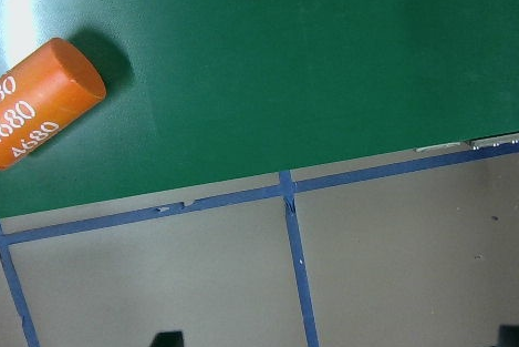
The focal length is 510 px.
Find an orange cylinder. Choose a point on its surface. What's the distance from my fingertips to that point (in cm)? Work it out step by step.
Where the fingertips would meet: at (337, 339), depth: about 16.0 cm
Orange cylinder: at (55, 84), depth: about 31.1 cm
Forward = object depth - fingertip depth = 31.1 - 16.0 = 15.1 cm
Right of the fingertips: about -15.9 cm
Down from the fingertips: about -10.0 cm
Distance = sqrt(forward^2 + right^2 + down^2) = sqrt(15.1^2 + (-15.9)^2 + (-10.0)^2) = 24.1 cm
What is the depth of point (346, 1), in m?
0.334
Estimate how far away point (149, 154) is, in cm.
35.0
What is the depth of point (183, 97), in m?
0.342
